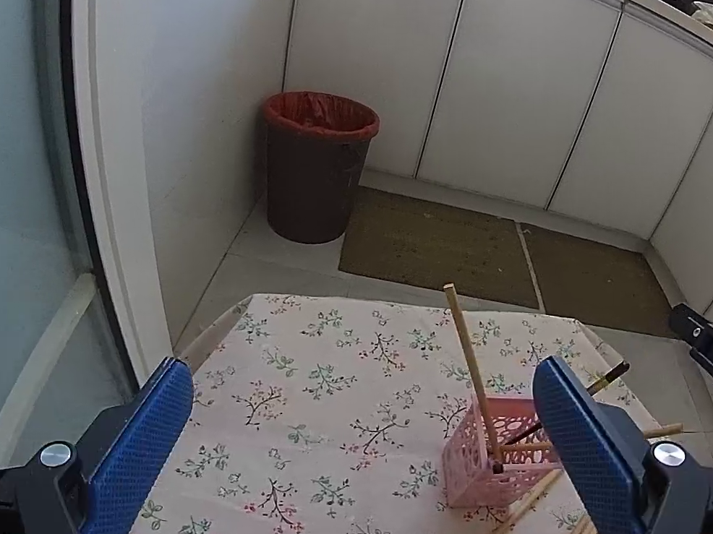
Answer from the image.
If you covered the left half of this photo with your hand, would most of the pink perforated utensil holder located at column 472, row 483 still be visible?
Options: yes | no
Answer: yes
A person stands in front of the camera, facing it. Which of their hands, left or right, is farther from the pink perforated utensil holder located at column 472, row 483?
Options: right | left
Answer: right
